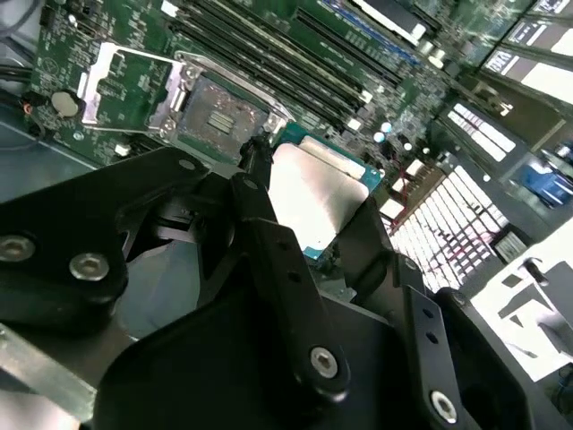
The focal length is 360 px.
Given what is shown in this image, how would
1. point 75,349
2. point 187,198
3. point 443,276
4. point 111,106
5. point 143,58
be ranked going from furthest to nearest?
point 111,106 → point 143,58 → point 443,276 → point 187,198 → point 75,349

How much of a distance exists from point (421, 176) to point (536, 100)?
107mm

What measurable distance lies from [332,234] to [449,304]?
6.2cm

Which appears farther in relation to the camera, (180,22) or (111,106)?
(111,106)

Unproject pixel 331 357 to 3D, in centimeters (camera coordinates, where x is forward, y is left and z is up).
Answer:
(6.6, -0.9, -2.7)

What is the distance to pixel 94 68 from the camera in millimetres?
215

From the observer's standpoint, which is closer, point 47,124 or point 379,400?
point 379,400

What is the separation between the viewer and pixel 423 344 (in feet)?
0.268

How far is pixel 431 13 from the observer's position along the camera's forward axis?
0.240 meters

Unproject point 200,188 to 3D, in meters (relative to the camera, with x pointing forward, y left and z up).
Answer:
(0.109, 0.026, 0.007)

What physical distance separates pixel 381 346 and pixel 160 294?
0.196 m

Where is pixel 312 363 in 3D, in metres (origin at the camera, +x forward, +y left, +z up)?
(0.062, -0.005, -0.027)

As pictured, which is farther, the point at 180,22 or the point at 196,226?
the point at 180,22

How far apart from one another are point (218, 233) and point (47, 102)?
0.261 metres

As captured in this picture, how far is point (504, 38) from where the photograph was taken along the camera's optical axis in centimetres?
24.5

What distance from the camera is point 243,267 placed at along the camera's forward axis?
91 millimetres

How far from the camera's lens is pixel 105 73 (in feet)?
0.729

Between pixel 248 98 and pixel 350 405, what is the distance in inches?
9.64

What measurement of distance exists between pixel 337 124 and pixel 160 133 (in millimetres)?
142

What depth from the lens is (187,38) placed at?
0.253 metres

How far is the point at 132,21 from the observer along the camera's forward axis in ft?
0.819

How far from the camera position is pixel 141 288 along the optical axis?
241 millimetres

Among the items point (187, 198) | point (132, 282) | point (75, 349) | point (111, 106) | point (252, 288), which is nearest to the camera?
point (75, 349)
